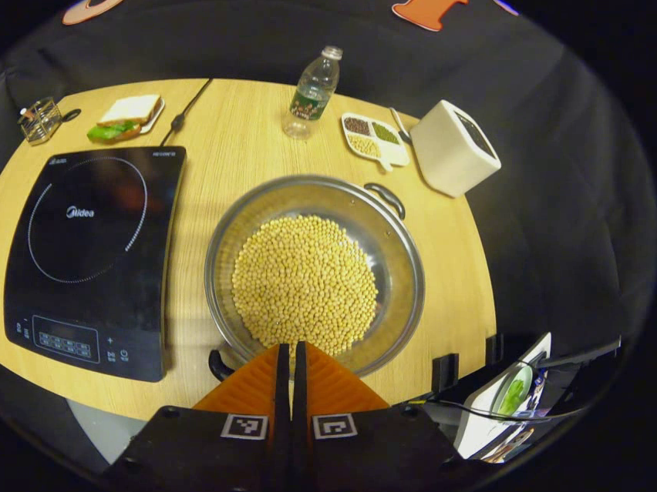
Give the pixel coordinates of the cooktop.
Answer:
[92, 258]

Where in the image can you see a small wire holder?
(40, 119)

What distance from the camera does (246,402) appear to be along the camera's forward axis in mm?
74

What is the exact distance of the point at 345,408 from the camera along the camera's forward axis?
0.250 feet

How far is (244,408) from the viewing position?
70mm

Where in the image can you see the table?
(234, 142)

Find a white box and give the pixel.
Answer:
(453, 148)

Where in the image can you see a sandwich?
(126, 118)

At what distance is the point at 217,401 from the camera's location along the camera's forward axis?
71 millimetres

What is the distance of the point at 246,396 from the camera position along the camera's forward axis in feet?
0.256

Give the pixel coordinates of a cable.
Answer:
(180, 118)
